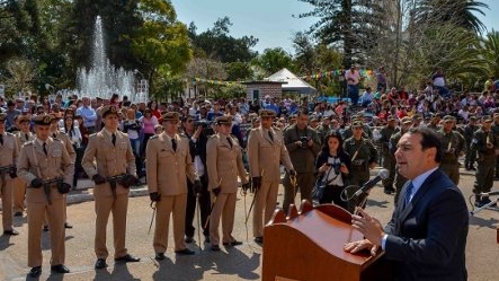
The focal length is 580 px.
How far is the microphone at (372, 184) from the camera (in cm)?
393.9
